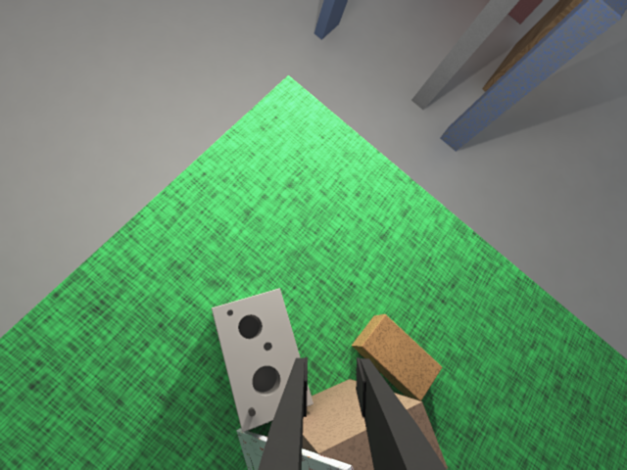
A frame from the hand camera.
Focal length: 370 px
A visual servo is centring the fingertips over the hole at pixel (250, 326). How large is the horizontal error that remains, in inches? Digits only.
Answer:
1.4
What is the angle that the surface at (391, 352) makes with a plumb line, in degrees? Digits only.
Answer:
90
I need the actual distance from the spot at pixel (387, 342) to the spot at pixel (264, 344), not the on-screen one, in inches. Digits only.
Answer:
6.1
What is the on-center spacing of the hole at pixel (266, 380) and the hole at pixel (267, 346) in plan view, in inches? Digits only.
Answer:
1.3
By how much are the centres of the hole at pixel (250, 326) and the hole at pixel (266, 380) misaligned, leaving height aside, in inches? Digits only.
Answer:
2.2
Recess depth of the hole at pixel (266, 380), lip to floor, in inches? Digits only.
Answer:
1.1
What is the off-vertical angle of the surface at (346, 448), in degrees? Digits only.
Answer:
90
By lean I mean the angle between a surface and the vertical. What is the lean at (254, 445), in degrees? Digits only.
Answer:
16
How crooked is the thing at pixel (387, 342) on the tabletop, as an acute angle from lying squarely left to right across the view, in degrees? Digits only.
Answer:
41
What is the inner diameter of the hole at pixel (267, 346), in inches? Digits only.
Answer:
0.3
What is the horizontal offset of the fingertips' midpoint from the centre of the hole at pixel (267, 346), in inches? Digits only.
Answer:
0.4
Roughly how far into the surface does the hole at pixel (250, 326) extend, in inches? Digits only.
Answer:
1.2
